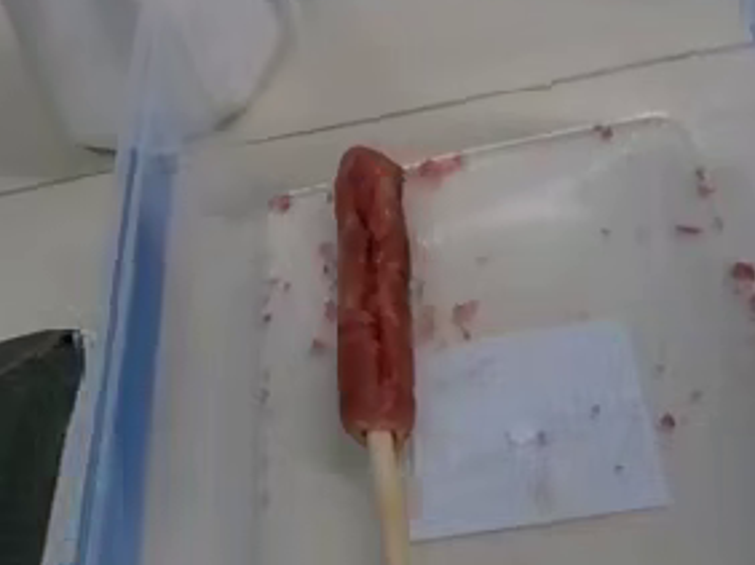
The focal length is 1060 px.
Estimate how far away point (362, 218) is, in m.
0.272
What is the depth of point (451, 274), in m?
0.267
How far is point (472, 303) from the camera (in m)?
0.259
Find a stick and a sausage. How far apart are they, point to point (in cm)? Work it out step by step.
Stick: at (384, 451), depth ~ 22.8 cm
Sausage: at (376, 360), depth ~ 23.8 cm
Offset across the image ~ 1.9 cm
Depth offset = 23.8 - 22.8 = 1.0 cm
Distance = sqrt(offset across the image**2 + depth offset**2) = sqrt(1.9**2 + 1.0**2) = 2.1 cm
